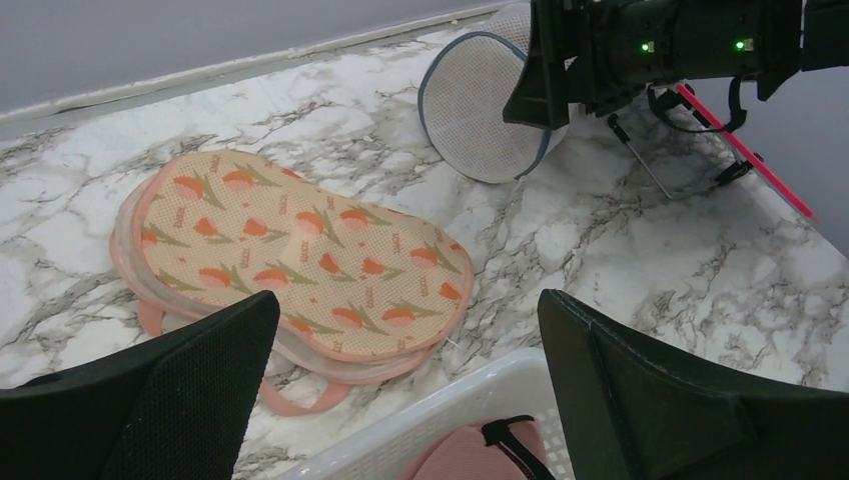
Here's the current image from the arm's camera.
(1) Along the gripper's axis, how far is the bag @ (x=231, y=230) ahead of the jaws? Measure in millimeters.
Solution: 192 millimeters along the approach axis.
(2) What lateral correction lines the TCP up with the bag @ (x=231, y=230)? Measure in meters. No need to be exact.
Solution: That's 0.18 meters left.
